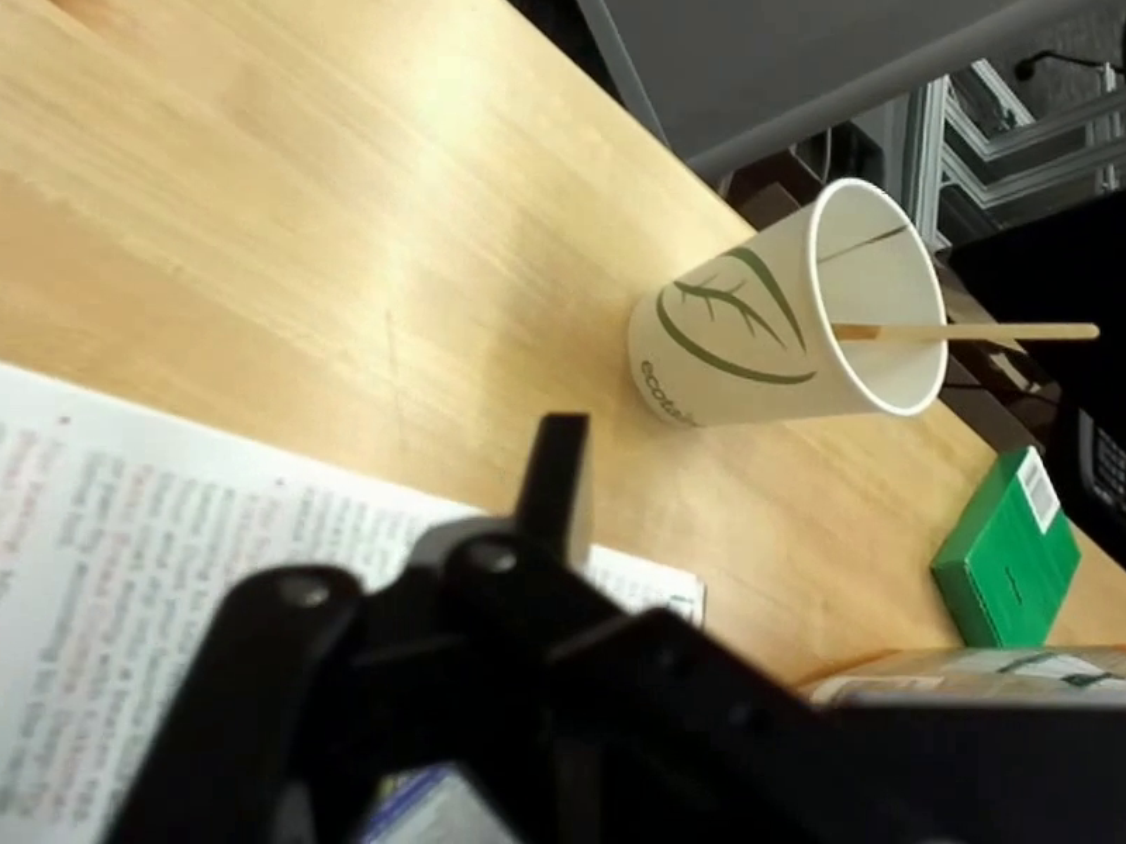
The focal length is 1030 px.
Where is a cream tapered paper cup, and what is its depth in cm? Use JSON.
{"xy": [725, 332], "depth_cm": 38.1}
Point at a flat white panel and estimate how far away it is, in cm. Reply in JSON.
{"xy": [40, 592], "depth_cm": 25.6}
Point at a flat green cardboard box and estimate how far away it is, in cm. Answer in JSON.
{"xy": [1004, 567], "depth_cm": 56.7}
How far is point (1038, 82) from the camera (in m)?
3.275
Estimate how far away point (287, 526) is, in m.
0.306
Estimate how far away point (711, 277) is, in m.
0.391
